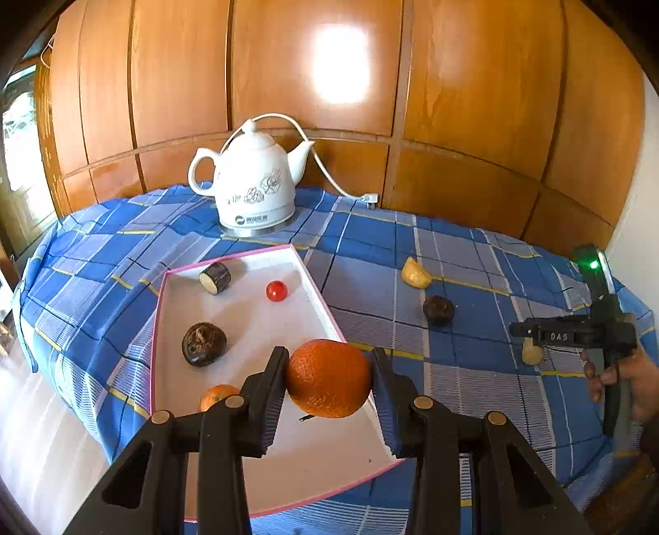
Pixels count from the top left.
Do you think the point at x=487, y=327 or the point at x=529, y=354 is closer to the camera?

The point at x=529, y=354.

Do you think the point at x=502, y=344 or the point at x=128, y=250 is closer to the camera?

The point at x=502, y=344.

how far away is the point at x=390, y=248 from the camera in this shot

411 millimetres.

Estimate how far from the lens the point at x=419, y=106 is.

389 millimetres.

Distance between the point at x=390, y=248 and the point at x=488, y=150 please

336 millimetres.

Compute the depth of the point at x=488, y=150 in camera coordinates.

405 millimetres.

